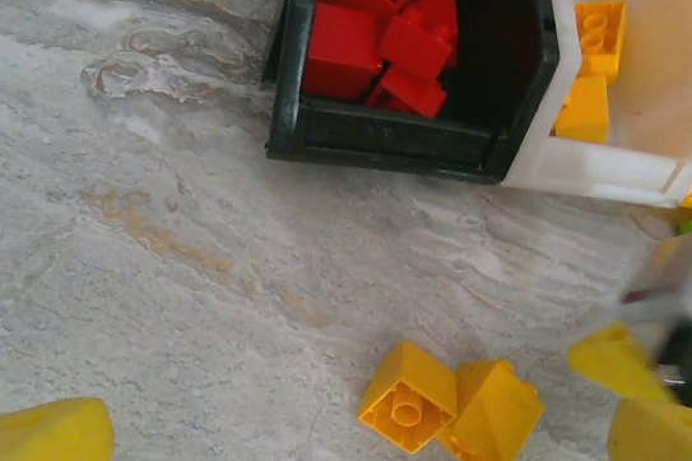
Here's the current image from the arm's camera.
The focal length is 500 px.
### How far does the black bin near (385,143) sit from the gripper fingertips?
6.2in

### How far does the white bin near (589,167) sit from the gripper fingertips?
8.7in

